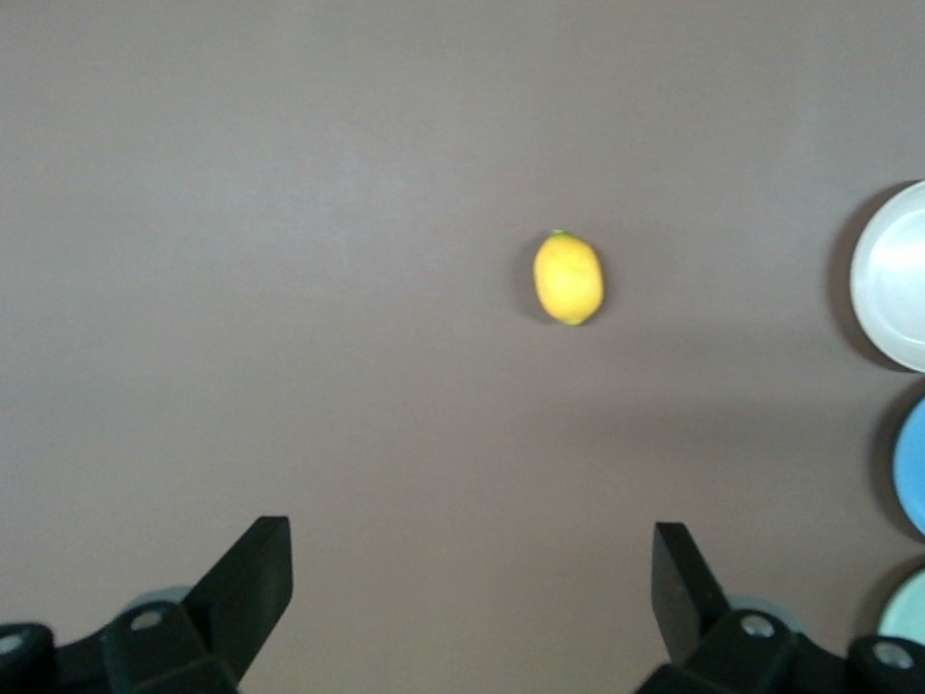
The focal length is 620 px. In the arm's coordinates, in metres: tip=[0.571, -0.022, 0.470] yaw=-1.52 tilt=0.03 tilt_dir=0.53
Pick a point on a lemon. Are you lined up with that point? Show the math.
Lemon: at (567, 270)
Spot straight below the gripper: (509, 353)
Gap right in the image ≈ 0.057 m
Gap up in the image ≈ 0.083 m
Image right, in the arm's axes = (cos(yaw), sin(yaw)) = (cos(-1.52), sin(-1.52)) = (0.051, -0.999)
Image up, in the arm's axes = (-sin(yaw), cos(yaw)) = (0.999, 0.051)
Move = gap right * image right + gap up * image up = 0.057 * (0.051, -0.999) + 0.083 * (0.999, 0.051) = (0.086, -0.053) m
Goal = tip + move = (0.571, -0.022) + (0.086, -0.053) = (0.657, -0.075) m
Distance to move = sqrt(0.086^2 + (-0.053)^2) = 0.101 m
Lined up (within 0.02 m)? 0.101 >= 0.02, so no
